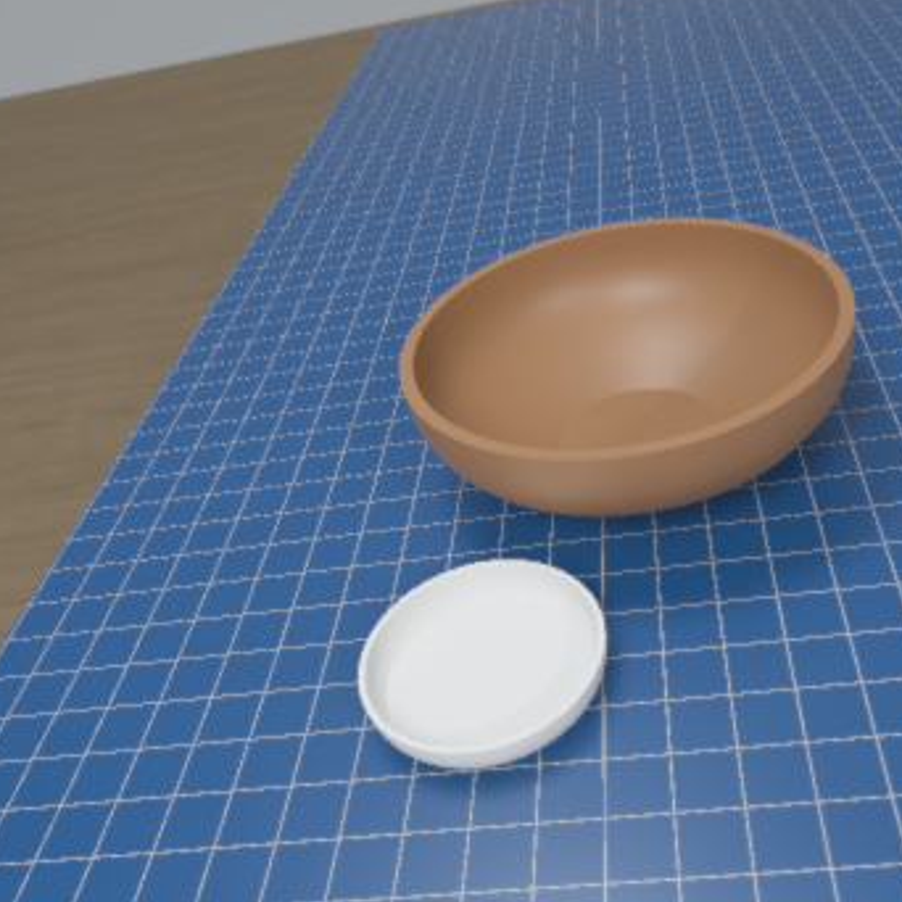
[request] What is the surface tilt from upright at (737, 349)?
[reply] ~59°
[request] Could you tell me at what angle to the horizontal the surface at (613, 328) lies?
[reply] ~36°
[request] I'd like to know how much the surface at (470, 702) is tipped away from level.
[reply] ~0°
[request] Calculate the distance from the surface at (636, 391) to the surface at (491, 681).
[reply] ~14.9 cm
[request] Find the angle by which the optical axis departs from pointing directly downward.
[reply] ~56°
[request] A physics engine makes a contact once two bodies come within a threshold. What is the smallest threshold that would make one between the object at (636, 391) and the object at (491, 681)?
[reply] ~1.7 cm
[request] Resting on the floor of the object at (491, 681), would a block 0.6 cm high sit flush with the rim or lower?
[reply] yes
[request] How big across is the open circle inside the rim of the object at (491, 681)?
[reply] ~6.9 cm
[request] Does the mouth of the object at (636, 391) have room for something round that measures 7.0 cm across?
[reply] yes
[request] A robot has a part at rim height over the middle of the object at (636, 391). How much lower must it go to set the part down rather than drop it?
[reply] ~5.0 cm
